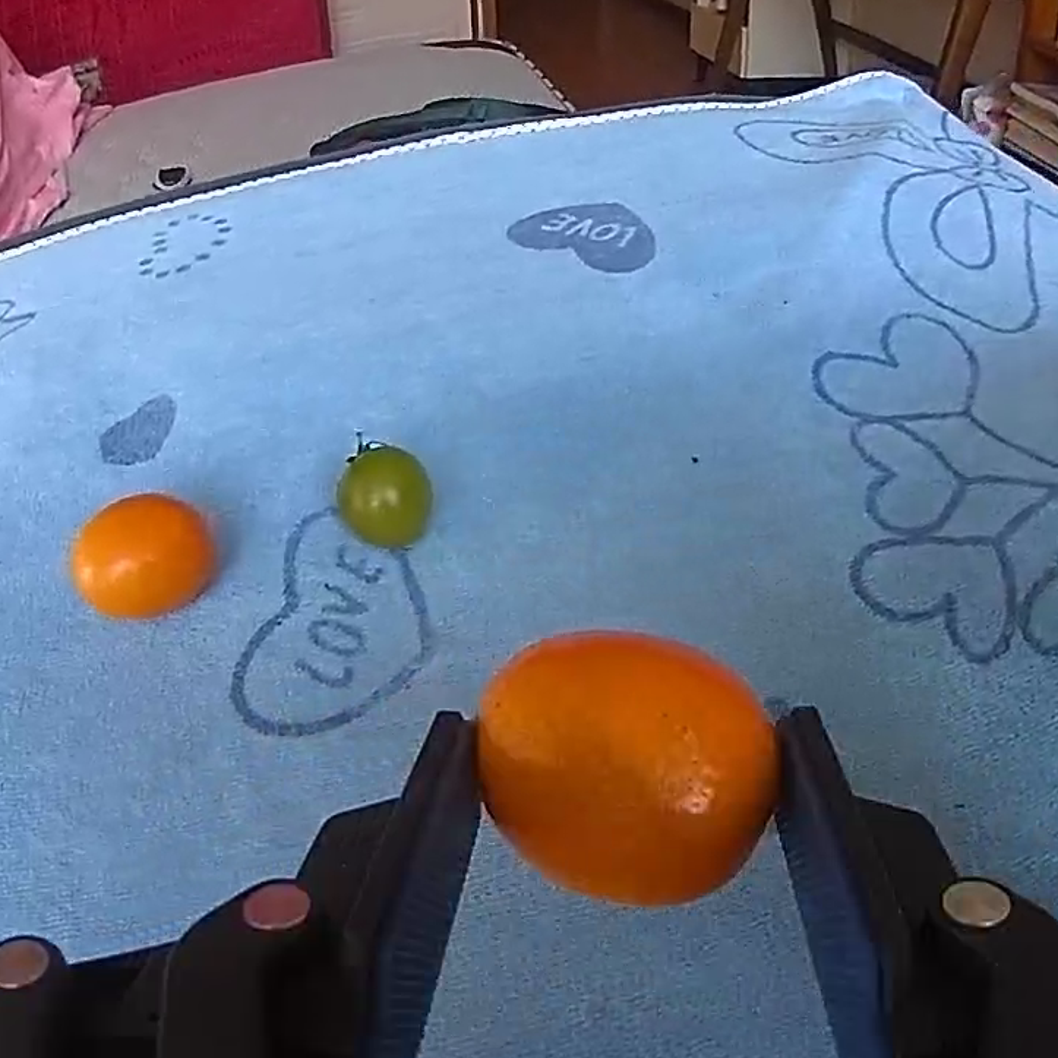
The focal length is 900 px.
- If the arm swaps the places of the green tomato at [384, 493] and the orange fruit at [629, 761], which way does the orange fruit at [629, 761] travel in the image, left or right? Return JSON.
- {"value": "left"}
- With image rows numbered from the top starting at zero, is the row number of the green tomato at [384, 493] smaller than that of the orange fruit at [629, 761]? Return JSON.
- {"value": "yes"}
- If a box is put right beside the green tomato at [384, 493] on its left-hand side in the picture, is it horizontally closer to the orange fruit at [629, 761] than the green tomato at [384, 493] is? Return JSON.
- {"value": "no"}
- Measuring in pixels up from the bottom edge of the photo, is the green tomato at [384, 493] at a greater height than the orange fruit at [629, 761]? Return JSON.
- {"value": "yes"}
- Judging sizes from this photo as if everything were the same distance away, would you underestimate or overestimate the size of the orange fruit at [629, 761] relative to the green tomato at [384, 493]? Return JSON.
- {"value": "overestimate"}
